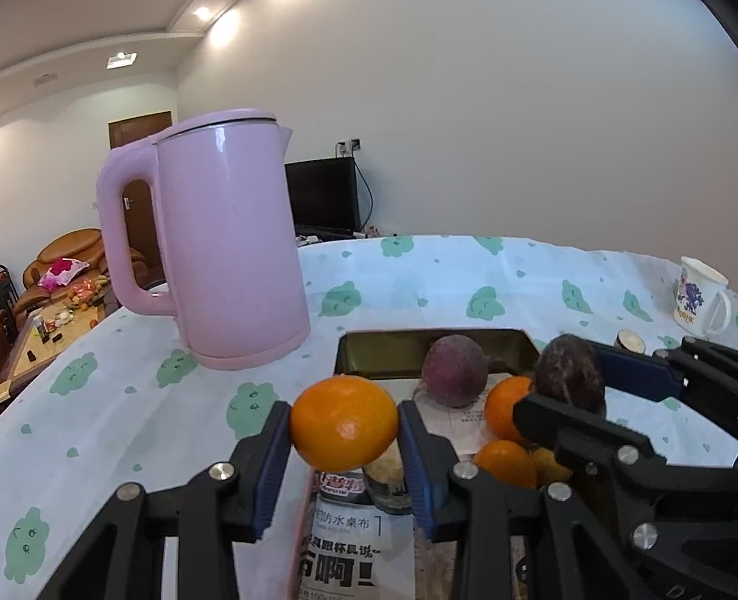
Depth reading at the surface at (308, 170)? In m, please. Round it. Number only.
1.9
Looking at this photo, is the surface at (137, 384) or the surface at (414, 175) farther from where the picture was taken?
surface at (414, 175)
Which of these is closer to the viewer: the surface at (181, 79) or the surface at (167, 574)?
surface at (167, 574)
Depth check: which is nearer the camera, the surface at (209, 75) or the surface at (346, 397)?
surface at (346, 397)
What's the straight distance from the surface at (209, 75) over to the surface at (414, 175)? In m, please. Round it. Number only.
2.7
